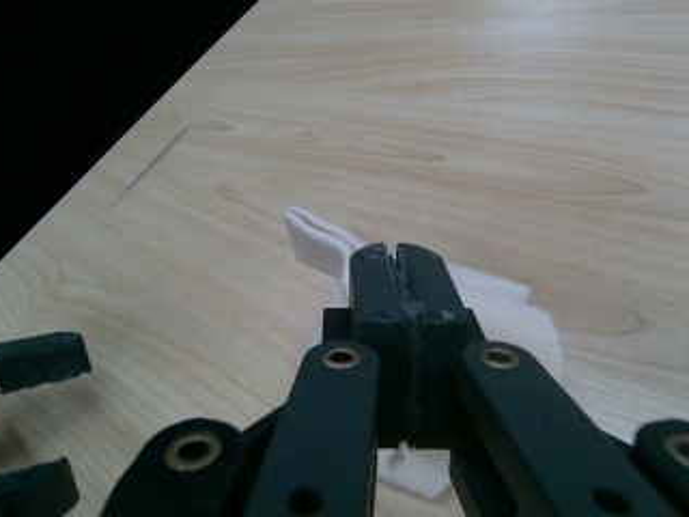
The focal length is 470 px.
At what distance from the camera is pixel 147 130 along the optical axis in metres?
0.41

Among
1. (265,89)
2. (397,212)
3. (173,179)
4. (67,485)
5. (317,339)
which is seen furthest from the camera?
(265,89)

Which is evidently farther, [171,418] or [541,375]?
[171,418]

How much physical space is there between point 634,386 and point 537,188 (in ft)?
0.33

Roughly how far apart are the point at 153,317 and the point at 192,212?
0.08 meters

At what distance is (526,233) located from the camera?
208mm

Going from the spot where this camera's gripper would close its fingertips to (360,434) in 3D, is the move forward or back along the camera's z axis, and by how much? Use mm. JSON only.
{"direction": "back", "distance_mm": 55}

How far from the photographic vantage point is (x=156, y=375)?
24.2 centimetres

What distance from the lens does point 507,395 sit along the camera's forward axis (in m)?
0.06

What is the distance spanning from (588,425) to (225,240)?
0.820 ft

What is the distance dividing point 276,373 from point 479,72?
21.5 cm

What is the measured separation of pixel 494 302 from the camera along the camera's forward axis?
19.1 cm

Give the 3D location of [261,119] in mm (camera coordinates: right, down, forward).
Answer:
(-61, -103, 347)

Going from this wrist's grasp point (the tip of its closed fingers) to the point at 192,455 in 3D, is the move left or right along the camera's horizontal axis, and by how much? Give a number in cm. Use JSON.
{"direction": "left", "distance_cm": 3.0}

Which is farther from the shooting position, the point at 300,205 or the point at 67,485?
the point at 300,205

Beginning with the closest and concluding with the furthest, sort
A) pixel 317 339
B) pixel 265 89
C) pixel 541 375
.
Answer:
1. pixel 541 375
2. pixel 317 339
3. pixel 265 89

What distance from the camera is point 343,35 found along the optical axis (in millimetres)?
376

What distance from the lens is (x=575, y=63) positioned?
259 millimetres

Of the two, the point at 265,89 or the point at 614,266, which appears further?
the point at 265,89

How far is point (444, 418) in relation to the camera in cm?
8.1

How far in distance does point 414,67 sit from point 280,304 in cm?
18.8

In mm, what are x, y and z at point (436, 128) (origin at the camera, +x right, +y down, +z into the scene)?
(53, -76, 271)

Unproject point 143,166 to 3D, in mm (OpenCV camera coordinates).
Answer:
(-159, -73, 373)

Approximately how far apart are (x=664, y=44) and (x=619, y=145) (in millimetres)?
77

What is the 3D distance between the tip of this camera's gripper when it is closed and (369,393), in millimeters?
50

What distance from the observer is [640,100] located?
22.8 centimetres

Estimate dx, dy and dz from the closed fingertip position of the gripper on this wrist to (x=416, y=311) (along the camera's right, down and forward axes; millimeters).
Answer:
(2, 3, -29)
